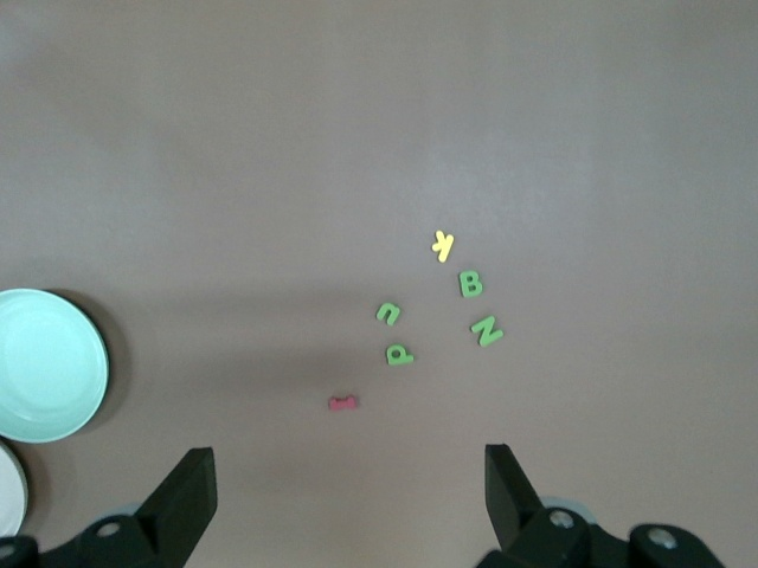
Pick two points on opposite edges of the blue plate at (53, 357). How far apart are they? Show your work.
Physical span ≈ 18.7 cm
Edges: (53, 295), (53, 439)
Span in the image = 439 − 295 = 144 px
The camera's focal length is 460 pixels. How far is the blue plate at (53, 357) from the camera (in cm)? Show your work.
Depth = focal length × physical span ÷ span in the image = 460 × 18.7 ÷ 144 = 59.7 cm
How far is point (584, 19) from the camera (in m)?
0.53
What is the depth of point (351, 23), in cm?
54.3
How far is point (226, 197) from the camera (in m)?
0.57
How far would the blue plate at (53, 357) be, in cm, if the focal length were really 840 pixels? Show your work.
Depth = focal length × physical span ÷ span in the image = 840 × 18.7 ÷ 144 = 109.1 cm
